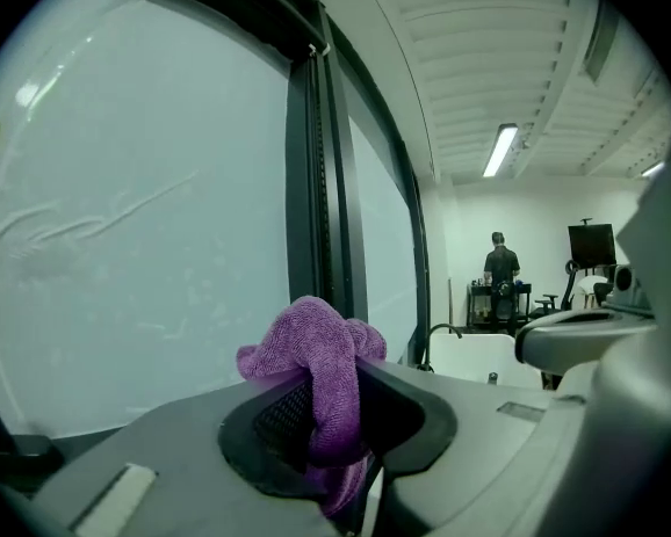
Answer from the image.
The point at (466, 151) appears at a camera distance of 88.9 inches.
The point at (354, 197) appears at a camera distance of 12.3 inches.
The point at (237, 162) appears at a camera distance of 8.3 inches.
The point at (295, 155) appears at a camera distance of 11.2 inches.
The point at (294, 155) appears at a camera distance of 11.2 inches.
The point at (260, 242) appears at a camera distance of 9.7 inches.
